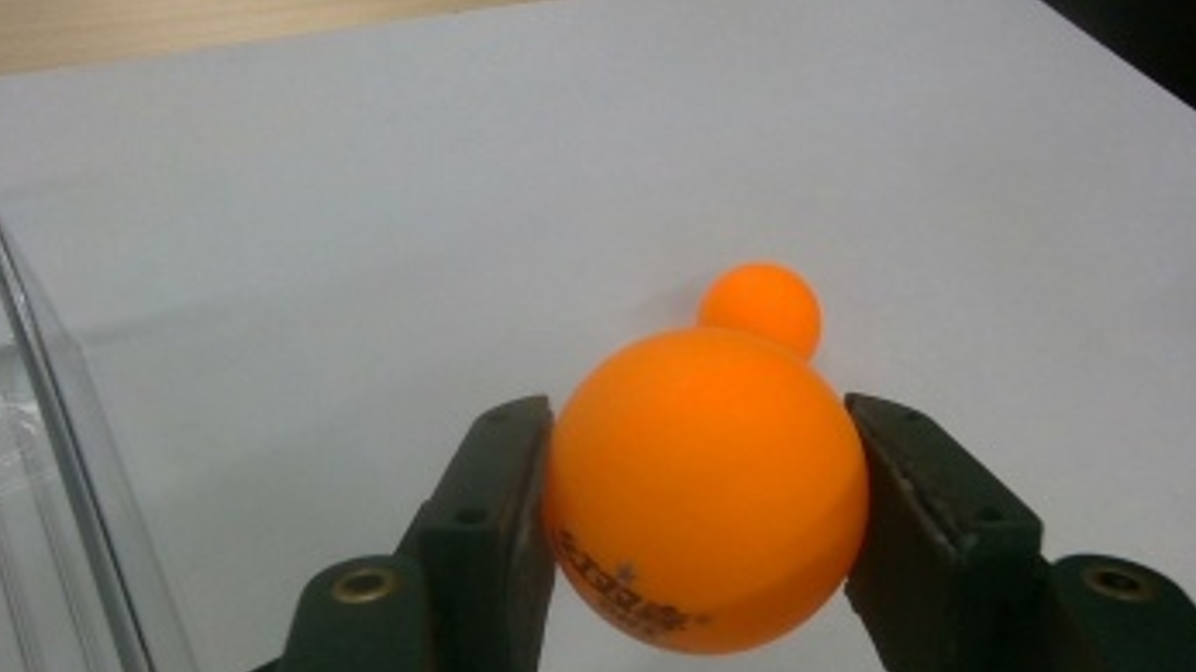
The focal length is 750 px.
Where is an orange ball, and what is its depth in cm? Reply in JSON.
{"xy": [708, 466], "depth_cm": 6.7}
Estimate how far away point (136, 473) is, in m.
0.190
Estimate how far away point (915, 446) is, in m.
0.080
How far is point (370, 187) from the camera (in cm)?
26.2
